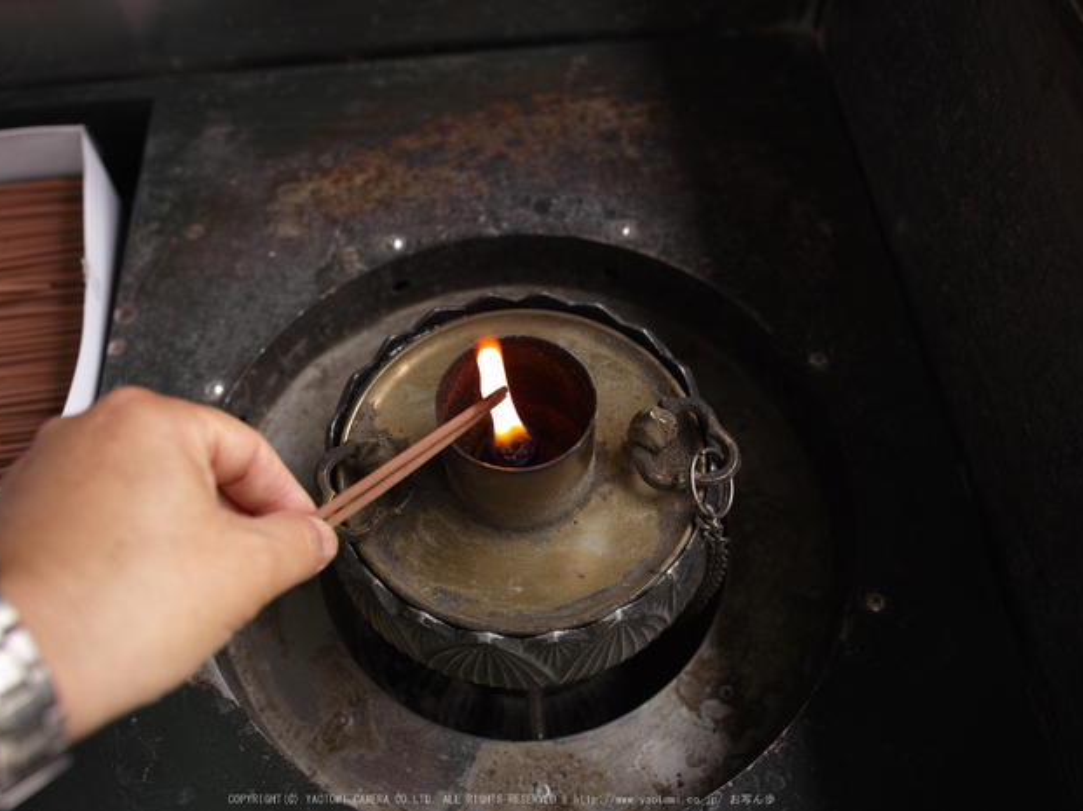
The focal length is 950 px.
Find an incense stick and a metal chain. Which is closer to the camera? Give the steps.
Incense stick: at (405, 463), depth ≈ 33.5 cm
Metal chain: at (714, 552), depth ≈ 38.4 cm
Compare the depths: 33.5 < 38.4
Closer: incense stick
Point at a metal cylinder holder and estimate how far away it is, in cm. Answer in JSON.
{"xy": [536, 518], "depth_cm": 36.8}
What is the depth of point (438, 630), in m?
0.35
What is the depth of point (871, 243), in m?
0.49
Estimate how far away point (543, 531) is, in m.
0.37
